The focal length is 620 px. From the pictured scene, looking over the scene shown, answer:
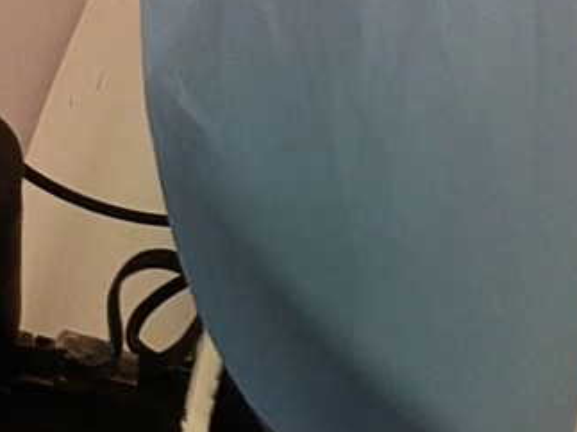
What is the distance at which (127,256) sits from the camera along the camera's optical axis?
0.435m

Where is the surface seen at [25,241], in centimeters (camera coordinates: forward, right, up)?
(59.9, -27.2, -2.3)

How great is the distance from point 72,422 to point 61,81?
65.2cm

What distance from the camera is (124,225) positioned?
1.497 feet

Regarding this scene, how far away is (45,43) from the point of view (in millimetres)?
780

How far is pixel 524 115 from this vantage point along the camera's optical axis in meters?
0.238

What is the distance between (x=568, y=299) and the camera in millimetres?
207

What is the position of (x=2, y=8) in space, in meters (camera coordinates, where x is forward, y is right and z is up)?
(0.732, -0.381, 0.278)

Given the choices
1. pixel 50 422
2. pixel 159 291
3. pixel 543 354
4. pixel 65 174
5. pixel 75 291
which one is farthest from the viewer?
pixel 65 174

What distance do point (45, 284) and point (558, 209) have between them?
0.446m

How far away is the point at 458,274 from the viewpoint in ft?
0.771

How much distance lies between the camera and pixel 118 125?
534 mm

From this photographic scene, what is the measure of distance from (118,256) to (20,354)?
29.6 cm

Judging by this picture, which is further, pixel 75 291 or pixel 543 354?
pixel 75 291

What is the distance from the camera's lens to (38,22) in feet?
2.539

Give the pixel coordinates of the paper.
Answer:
[406,197]

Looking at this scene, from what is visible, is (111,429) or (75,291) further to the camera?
(75,291)

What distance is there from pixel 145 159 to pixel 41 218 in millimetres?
188
